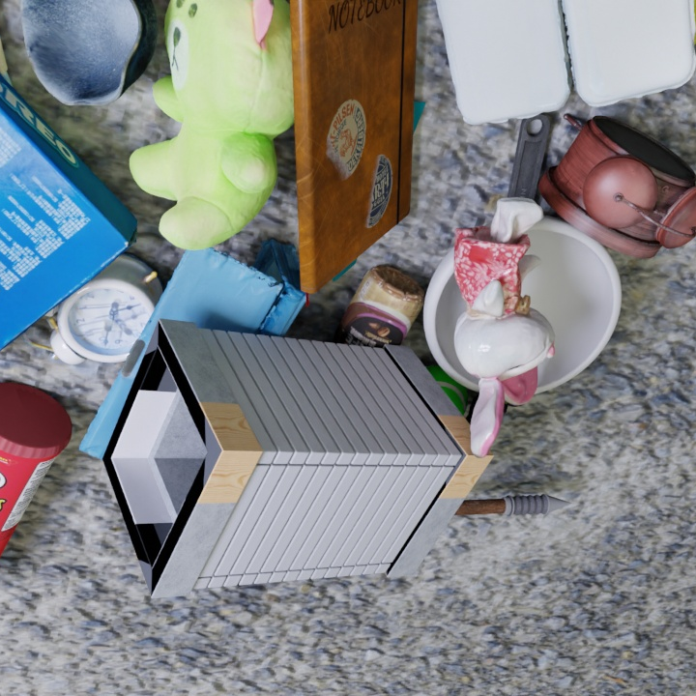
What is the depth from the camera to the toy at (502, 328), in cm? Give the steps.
Opposite edges: (466, 227), (488, 454)
Actual span parallel to the image plane ≈ 18.4 cm
Span in the image = √((488 - 466)² + (454 - 227)²) = 228 px
Focal length ≈ 890 px
Depth = focal length · actual span / span in the image = 890 · 18.4 / 228 = 71.8 cm
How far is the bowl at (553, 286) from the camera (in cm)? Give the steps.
Opposite edges: (423, 306), (621, 306)
Actual span parallel to the image plane ≈ 18.0 cm
Span in the image = 621 - 423 = 198 px
Depth = focal length · actual span / span in the image = 890 · 18.0 / 198 = 80.9 cm
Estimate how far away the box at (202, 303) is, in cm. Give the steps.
Opposite edges: (79, 446), (305, 294)
Actual span parallel to the image plane ≈ 23.5 cm
Span in the image = √((305 - 79)² + (446 - 294)²) = 272 px
Depth = focal length · actual span / span in the image = 890 · 23.5 / 272 = 76.9 cm
